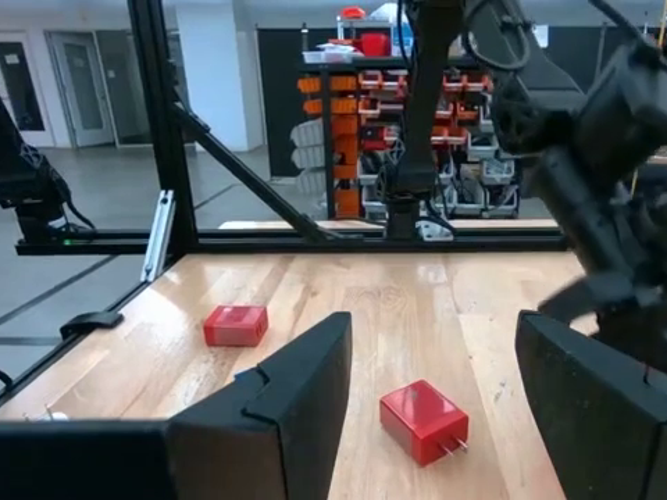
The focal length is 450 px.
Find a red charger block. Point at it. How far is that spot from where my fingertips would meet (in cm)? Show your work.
Where the fingertips would meet: pixel (433, 328), depth: about 10.9 cm
Red charger block: pixel (423, 421), depth: about 33.3 cm
Ahead = object depth - fingertip depth = 33.3 - 10.9 = 22.4 cm
Right of the fingertips: about 1.4 cm
Down from the fingertips: about 10.8 cm
Total distance = sqrt(ahead^2 + right^2 + down^2) = sqrt(22.4^2 + 1.4^2 + 10.8^2) = 24.9 cm
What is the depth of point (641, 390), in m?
0.066
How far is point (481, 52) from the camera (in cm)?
41.4
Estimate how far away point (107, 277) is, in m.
2.723
